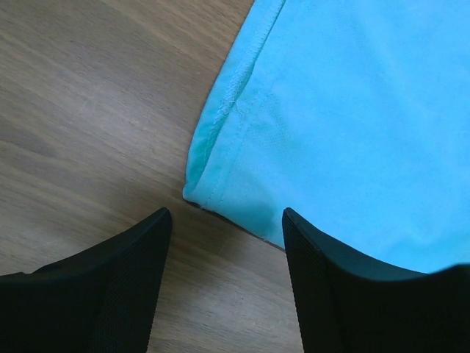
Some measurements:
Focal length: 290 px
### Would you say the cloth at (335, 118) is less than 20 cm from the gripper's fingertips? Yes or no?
Yes

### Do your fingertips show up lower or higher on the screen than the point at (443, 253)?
Higher

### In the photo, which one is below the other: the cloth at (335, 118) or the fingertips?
The fingertips

